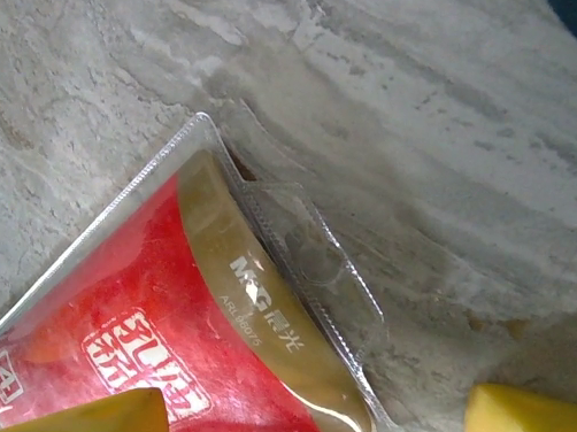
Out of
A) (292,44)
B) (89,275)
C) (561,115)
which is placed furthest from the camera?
(89,275)

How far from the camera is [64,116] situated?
13.5cm

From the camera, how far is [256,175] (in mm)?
105

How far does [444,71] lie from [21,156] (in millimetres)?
135

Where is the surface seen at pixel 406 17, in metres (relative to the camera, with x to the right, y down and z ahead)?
(0.021, -0.036, 0.081)

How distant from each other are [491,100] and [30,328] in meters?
0.15

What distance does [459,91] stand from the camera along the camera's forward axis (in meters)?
0.08

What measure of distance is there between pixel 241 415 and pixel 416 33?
3.67 inches

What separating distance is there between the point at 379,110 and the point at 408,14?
17mm

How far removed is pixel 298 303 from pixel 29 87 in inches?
4.17

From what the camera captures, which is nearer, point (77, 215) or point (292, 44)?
point (292, 44)

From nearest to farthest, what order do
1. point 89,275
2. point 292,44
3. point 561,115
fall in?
point 561,115 < point 292,44 < point 89,275

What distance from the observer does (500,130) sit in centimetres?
7.7

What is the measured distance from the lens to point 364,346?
0.10m

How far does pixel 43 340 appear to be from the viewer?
143 mm

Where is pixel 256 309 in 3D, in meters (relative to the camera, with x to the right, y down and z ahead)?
(-0.007, 0.021, 0.101)

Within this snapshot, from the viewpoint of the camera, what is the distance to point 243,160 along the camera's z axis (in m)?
0.11

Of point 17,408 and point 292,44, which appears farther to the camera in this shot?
point 17,408

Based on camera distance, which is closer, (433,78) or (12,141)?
(433,78)

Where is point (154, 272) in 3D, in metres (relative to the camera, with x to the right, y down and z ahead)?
(-0.033, 0.014, 0.113)

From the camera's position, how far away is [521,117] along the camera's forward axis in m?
0.07

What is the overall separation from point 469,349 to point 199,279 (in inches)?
2.42

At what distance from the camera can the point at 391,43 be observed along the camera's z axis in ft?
0.27
